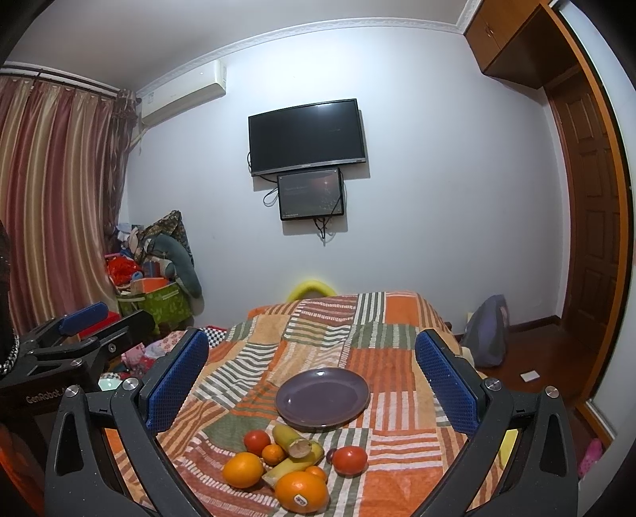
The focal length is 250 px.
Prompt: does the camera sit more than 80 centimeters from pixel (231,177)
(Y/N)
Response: Y

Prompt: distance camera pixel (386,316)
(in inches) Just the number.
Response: 29.8

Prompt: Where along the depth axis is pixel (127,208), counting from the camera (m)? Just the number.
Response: 1.801

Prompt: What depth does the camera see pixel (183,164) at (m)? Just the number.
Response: 1.625

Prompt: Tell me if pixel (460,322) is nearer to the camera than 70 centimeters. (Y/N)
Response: N

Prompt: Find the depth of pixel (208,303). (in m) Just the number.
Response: 1.784

